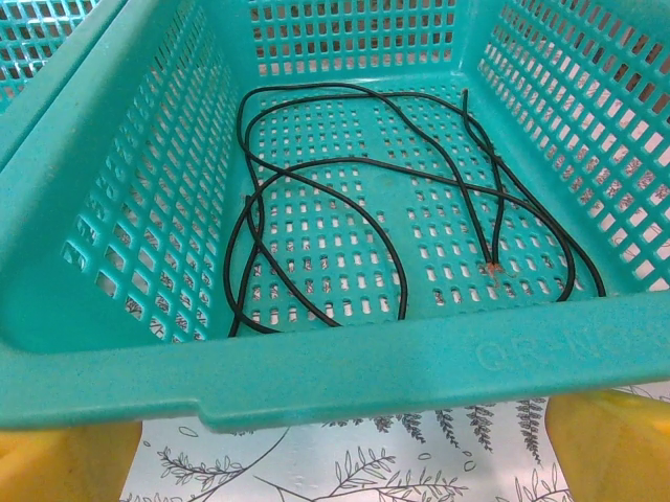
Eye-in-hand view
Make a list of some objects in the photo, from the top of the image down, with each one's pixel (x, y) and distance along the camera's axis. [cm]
teal plastic basket: [31, 31]; 31.0 cm
black wire: [263, 174]; 27.4 cm
teal plastic basket: [119, 204]; 14.0 cm

